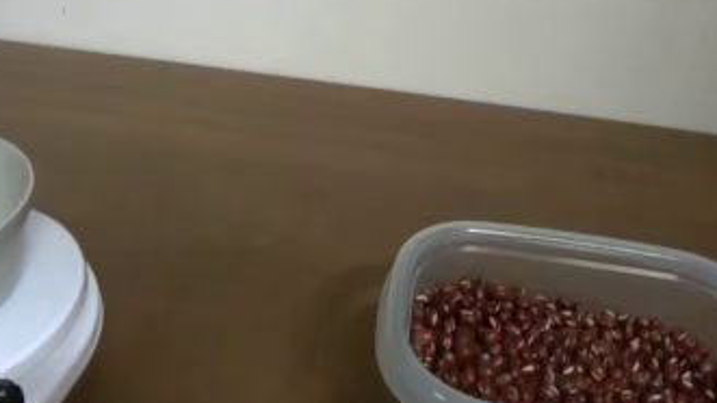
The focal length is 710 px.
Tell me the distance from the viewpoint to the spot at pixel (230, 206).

18 in

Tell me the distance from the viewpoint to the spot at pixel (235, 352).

13 in

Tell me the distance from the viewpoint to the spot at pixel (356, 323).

14 in

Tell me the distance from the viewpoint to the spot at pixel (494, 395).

10 in

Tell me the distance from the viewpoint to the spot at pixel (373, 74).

24 in

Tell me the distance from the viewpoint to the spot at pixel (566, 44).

23 in

